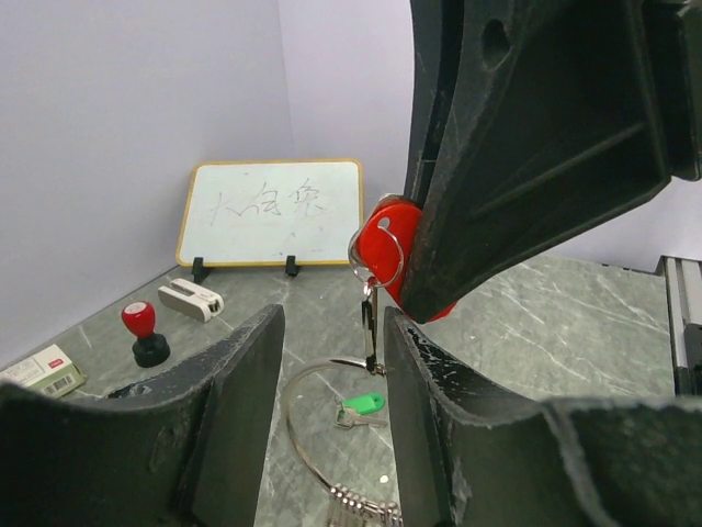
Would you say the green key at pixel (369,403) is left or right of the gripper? right
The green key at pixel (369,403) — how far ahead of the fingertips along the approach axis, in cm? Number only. 9.8
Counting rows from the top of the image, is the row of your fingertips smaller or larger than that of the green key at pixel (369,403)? smaller
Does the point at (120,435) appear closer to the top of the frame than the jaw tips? no
